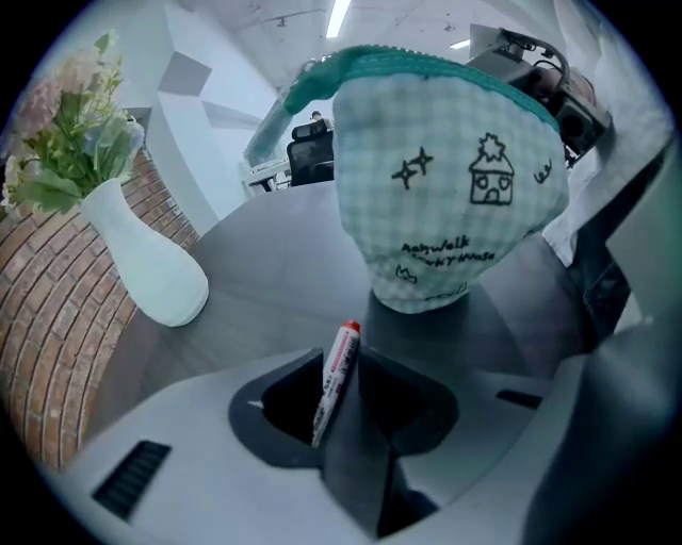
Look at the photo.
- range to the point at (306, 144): 1.203 m
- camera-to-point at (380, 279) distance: 0.117 m
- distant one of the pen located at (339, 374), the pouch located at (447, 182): the pen
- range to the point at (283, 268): 0.208 m
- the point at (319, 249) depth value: 0.222 m
